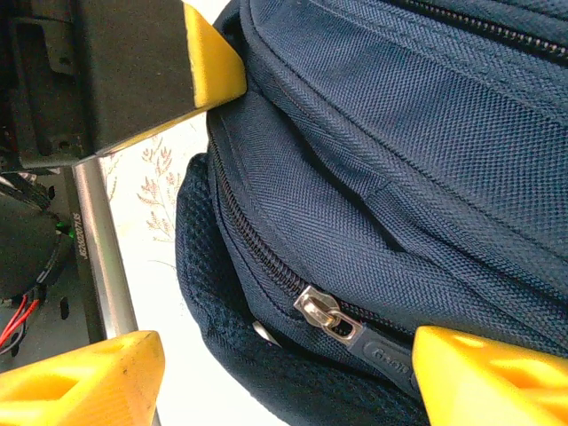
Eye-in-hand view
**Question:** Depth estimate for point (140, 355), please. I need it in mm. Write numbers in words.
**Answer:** seventy-nine millimetres

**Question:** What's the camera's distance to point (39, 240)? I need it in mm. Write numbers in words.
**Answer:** two hundred seventeen millimetres

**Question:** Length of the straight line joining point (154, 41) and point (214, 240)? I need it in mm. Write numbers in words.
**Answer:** seventy millimetres

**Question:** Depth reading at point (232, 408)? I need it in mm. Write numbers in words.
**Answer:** one hundred fifty-six millimetres

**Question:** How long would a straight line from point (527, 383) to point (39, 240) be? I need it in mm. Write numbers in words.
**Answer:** two hundred fifty-three millimetres

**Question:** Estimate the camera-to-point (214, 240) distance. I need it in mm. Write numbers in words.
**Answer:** one hundred thirty-one millimetres

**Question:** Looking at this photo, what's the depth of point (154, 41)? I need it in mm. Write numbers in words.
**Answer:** one hundred ten millimetres

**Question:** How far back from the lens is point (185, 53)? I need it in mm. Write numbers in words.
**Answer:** one hundred fourteen millimetres

